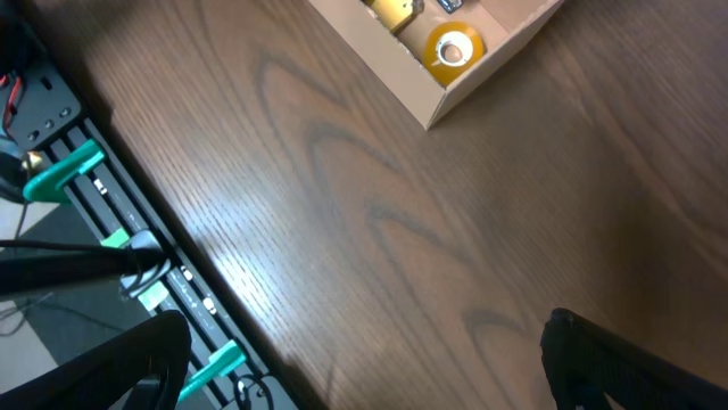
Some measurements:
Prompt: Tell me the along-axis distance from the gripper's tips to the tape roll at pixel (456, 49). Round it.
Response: About 0.32 metres

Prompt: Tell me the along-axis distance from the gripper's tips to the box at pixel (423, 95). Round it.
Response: About 0.24 metres

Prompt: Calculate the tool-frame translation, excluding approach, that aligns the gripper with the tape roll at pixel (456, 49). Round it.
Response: Right by 0.09 metres, up by 0.06 metres

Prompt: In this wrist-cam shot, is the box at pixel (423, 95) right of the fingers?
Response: Yes

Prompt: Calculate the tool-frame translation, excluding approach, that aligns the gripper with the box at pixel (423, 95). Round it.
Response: Right by 0.05 metres, up by 0.03 metres

